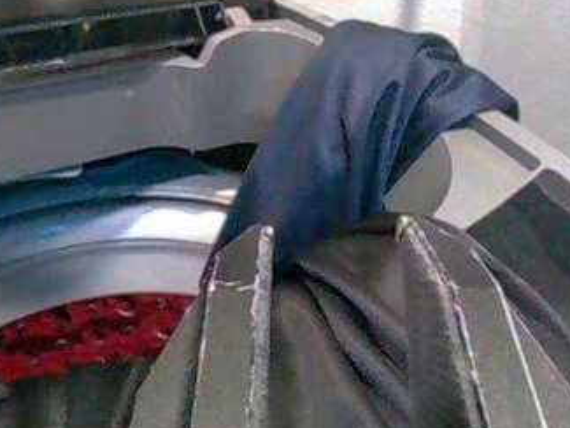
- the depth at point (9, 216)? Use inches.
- 20.6 inches
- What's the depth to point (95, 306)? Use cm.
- 60.8 centimeters
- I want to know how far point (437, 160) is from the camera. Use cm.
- 37.1 centimeters
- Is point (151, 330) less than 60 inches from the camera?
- Yes
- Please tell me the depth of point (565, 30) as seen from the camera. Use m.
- 0.729 meters
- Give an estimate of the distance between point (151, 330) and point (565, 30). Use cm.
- 50.9 centimeters
